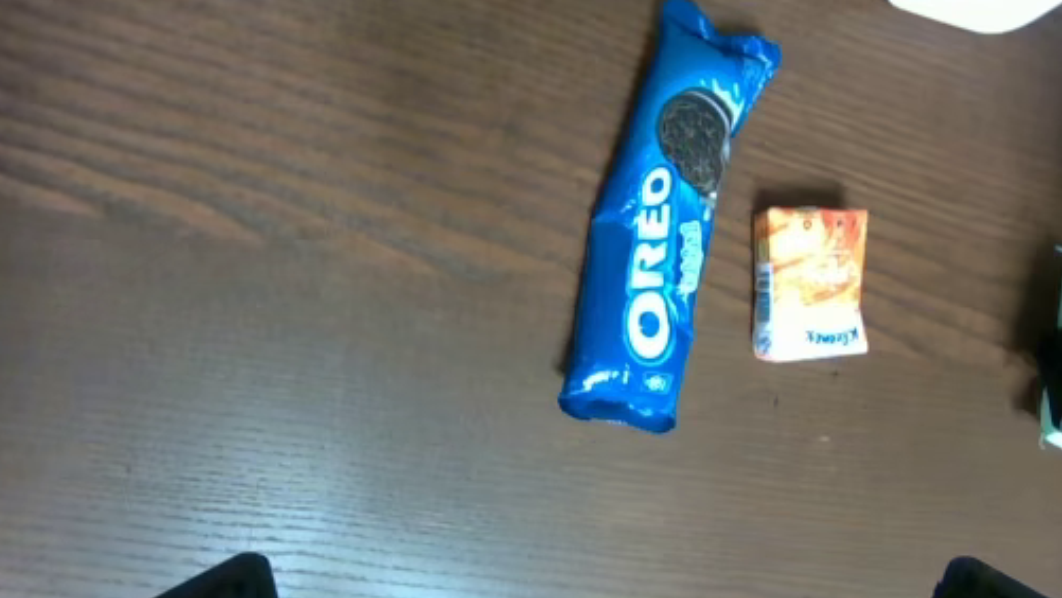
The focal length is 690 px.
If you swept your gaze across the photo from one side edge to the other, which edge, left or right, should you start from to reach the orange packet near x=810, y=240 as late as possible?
left
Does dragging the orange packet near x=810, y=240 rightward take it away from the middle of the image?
yes
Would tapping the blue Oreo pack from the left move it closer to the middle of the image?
no
